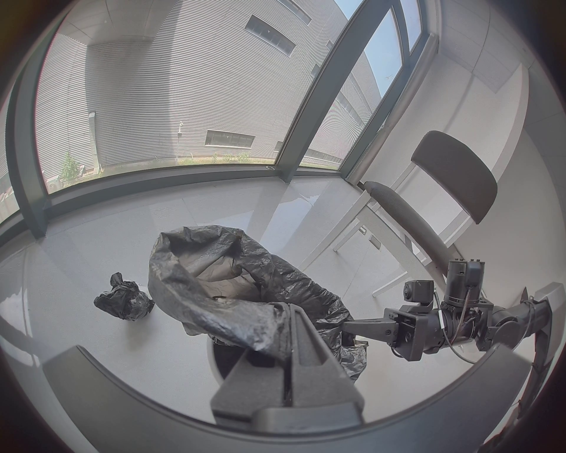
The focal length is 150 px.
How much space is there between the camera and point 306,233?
0.807m

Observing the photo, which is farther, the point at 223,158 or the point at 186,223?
the point at 223,158

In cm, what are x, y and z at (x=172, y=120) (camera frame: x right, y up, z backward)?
(-46.2, 44.3, -46.0)

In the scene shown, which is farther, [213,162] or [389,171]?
[389,171]

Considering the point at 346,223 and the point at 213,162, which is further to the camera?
the point at 213,162

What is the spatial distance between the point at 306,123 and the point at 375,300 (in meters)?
1.104

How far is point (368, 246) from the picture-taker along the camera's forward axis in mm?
1044

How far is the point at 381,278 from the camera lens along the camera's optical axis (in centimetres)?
83.4

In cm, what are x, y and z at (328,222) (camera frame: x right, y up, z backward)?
(29.5, 3.0, -99.0)

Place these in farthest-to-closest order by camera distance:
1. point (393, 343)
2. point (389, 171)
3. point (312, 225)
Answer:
point (389, 171) → point (312, 225) → point (393, 343)

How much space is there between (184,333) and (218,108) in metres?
0.857

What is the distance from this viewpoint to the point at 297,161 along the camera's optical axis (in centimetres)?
102.8

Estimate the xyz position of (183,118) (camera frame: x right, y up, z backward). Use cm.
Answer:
(-42.5, 46.2, -48.8)

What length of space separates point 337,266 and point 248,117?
906mm

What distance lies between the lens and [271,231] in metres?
0.694

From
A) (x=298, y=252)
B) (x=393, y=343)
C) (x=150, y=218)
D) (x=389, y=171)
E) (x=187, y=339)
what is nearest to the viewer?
(x=393, y=343)

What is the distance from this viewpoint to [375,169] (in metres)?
1.942

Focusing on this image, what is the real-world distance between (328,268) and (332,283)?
0.253ft

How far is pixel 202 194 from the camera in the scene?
2.195 feet

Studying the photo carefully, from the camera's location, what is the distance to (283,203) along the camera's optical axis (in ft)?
3.003

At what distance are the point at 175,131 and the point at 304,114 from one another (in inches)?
29.07

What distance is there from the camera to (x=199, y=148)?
651 millimetres

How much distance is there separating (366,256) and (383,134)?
5.891 feet
